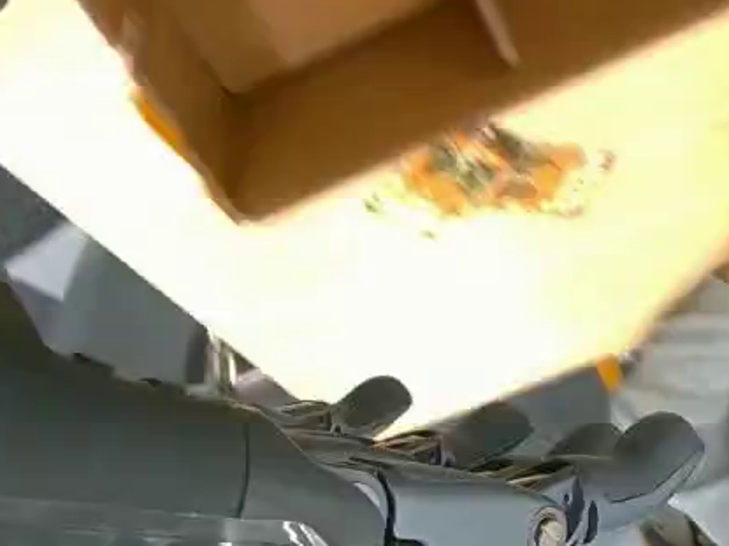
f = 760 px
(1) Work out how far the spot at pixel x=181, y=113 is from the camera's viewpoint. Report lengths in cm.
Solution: 23.8
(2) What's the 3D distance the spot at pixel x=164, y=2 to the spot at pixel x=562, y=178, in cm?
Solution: 25.3
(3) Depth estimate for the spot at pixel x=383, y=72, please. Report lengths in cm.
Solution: 24.3
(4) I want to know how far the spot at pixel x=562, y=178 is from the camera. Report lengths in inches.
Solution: 16.9
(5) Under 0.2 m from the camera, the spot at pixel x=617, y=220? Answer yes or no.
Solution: no
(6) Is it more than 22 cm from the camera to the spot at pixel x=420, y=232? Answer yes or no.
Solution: yes
